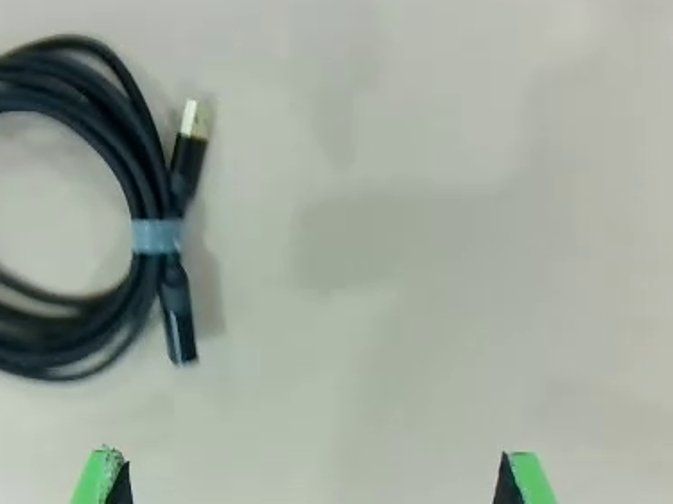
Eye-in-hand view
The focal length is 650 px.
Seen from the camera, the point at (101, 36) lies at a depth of 8.7 in.
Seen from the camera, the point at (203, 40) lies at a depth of 8.8 in.
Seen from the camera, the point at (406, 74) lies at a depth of 8.9 in.
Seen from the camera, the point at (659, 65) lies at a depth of 9.0 in.
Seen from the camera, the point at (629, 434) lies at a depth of 10.0 in.
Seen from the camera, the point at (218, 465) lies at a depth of 9.9 in.
